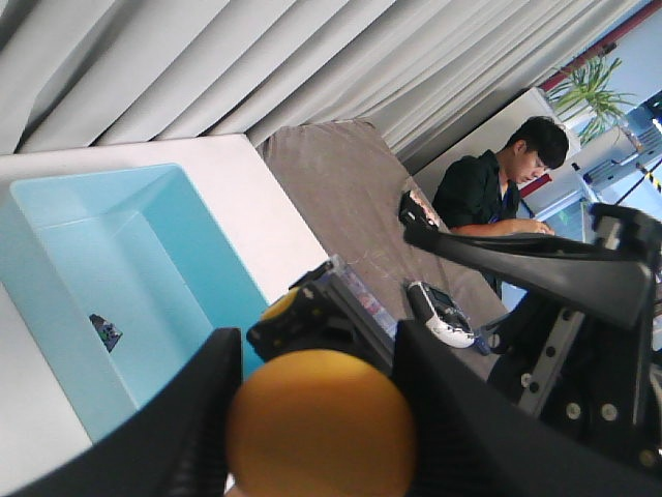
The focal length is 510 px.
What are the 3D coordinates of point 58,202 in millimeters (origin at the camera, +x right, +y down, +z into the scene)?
(-302, -25, 566)

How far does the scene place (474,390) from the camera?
8.2cm

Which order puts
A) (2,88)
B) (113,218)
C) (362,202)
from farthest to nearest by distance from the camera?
(362,202) > (113,218) > (2,88)

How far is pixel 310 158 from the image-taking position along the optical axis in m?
1.20

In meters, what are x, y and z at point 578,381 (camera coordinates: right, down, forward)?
(0.096, 0.060, 0.198)

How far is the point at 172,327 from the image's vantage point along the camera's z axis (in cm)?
65.8

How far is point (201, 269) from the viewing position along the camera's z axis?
702 millimetres

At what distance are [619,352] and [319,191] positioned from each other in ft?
3.23

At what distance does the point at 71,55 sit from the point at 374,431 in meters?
0.59

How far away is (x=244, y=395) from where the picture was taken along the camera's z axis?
9.4 cm

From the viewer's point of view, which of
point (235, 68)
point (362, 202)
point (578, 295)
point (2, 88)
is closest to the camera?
point (578, 295)

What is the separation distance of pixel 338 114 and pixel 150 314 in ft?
2.97

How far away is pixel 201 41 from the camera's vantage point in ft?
2.13

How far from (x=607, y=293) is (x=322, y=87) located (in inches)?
36.33

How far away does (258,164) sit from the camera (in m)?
1.01

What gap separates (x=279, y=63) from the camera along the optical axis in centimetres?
82.1

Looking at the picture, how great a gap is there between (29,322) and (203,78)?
0.37m

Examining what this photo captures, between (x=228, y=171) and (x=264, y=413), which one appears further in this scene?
(x=228, y=171)

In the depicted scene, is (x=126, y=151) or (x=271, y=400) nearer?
(x=271, y=400)

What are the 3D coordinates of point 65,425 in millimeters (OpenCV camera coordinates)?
(-265, 199, 510)

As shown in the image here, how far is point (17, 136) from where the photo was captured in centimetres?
60.0
